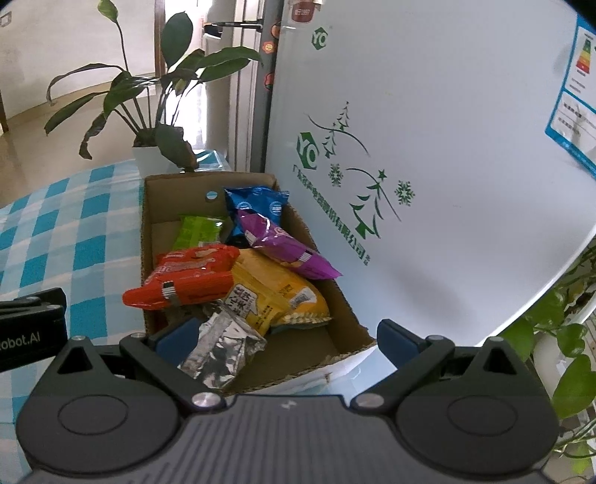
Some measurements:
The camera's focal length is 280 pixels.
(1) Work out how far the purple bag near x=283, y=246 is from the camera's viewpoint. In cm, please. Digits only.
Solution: 26.3
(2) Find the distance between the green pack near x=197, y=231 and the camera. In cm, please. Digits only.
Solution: 35.4
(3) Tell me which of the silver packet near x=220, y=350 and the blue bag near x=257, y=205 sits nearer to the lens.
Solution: silver packet
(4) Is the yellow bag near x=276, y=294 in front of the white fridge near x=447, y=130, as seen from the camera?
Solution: No.
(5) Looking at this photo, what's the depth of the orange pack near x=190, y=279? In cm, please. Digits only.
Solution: 20.7
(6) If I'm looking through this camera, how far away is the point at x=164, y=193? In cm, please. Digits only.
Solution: 34.4
